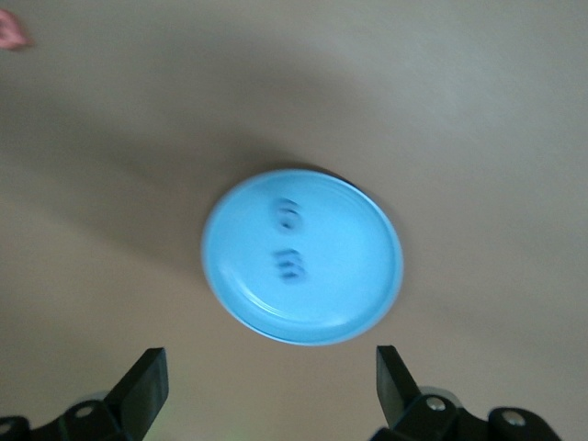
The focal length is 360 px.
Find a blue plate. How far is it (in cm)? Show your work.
Location: (303, 253)
Endpoints: (202, 257), (401, 257)
Apparent span = 401 − 202 = 199 px
True span ≈ 19.8 cm
Depth = focal length × true span ÷ apparent span = 360 × 19.8 ÷ 199 = 35.8 cm
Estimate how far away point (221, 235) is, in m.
0.362
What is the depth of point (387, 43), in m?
0.289
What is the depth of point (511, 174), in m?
0.315
